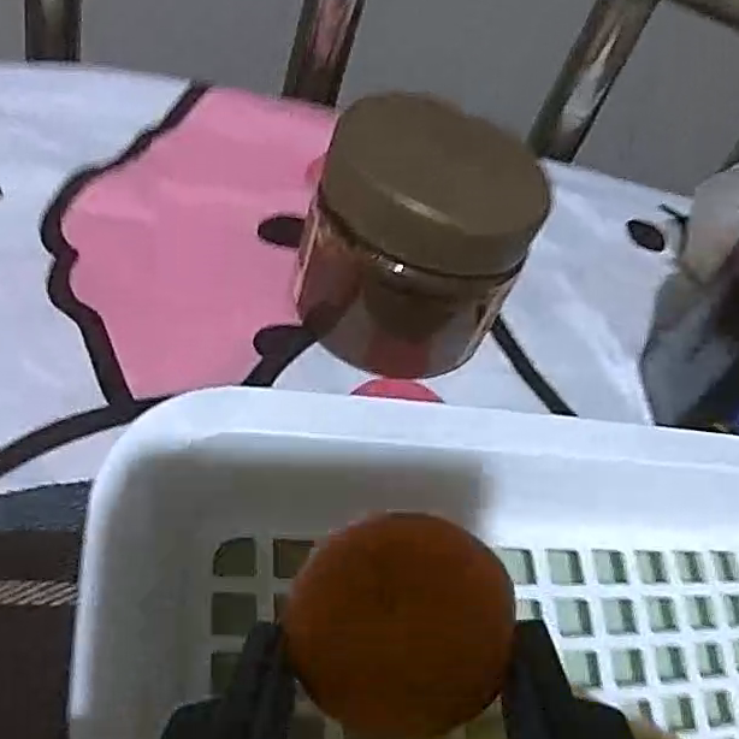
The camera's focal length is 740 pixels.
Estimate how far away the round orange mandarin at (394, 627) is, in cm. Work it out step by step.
Physical size: about 3.6 cm
Edge pixels: (283, 627), (514, 627)
Size in pixels = 514 - 283 = 231 px
Distance from the camera = focal length * physical size / size in pixels = 740 * 3.6 / 231 = 11.5 cm
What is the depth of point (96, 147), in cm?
26.6
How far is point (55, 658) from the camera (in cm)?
16.5
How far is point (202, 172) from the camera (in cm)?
27.5
